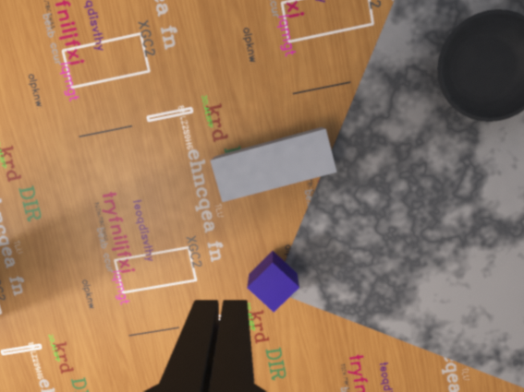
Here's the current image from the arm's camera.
> what's the side-to-side gap from the fingers to the bowl near (x=492, y=65)
Report lengths in centimeters. Round it. Positive means right.
20
> Do the fingers need to come up or go down in the wrist cam's view to aim at the bowl near (x=492, y=65)?
up
> Still short of the bowl near (x=492, y=65) after the jaws advance 10 centimetres straight ahead? Answer yes or no.
Yes.
